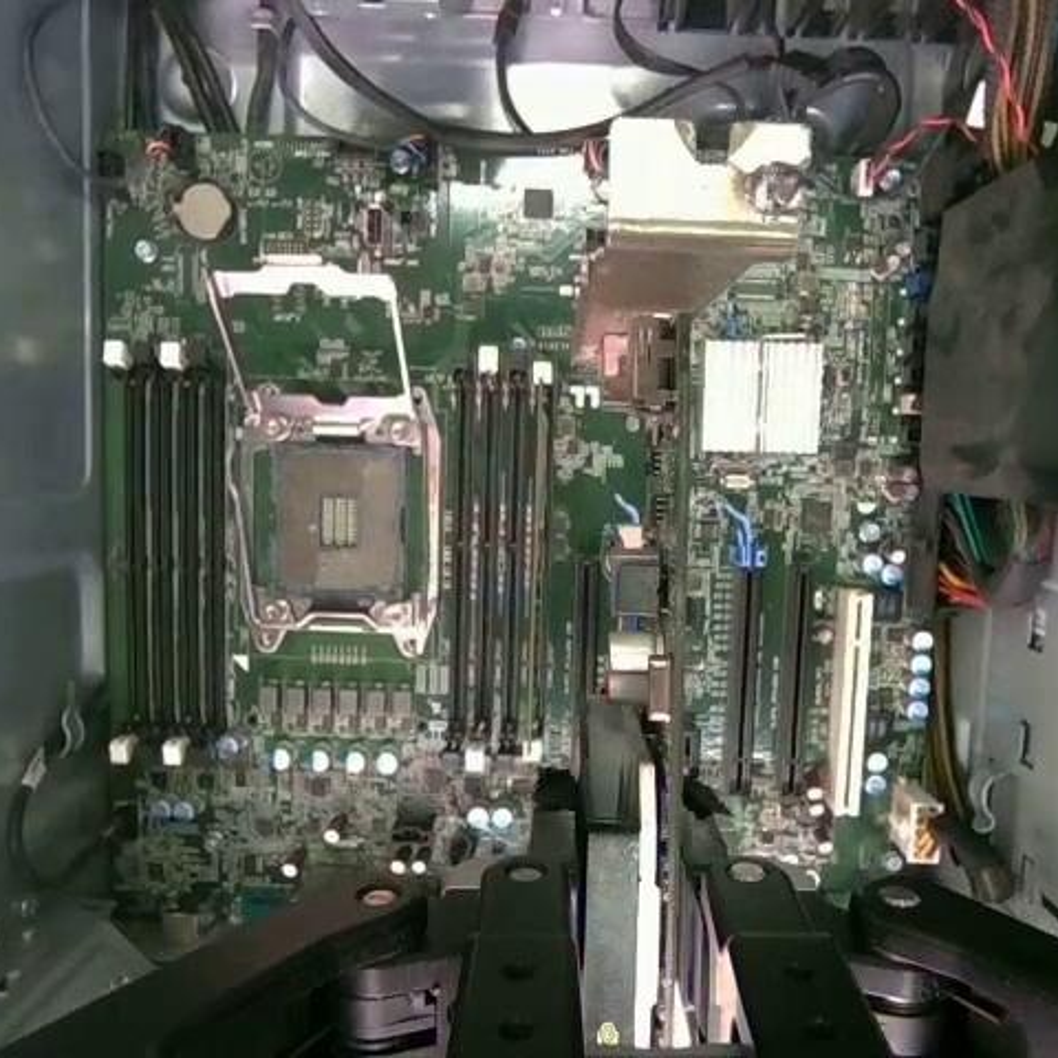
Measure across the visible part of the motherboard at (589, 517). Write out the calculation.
True span: about 31.0 cm
Edges: (106, 531), (913, 508)
Apparent span = sqrt((913 - 106)^2 + (531 - 508)^2) = 807 px
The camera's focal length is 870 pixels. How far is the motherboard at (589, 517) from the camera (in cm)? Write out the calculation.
Depth = focal length * true span / apparent span = 870 * 31.0 / 807 = 33.4 cm
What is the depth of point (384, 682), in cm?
33.8
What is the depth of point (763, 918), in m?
0.094
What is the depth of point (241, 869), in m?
0.345
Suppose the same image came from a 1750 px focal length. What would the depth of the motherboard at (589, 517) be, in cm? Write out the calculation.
Depth = focal length * true span / apparent span = 1750 * 31.0 / 807 = 67.2 cm
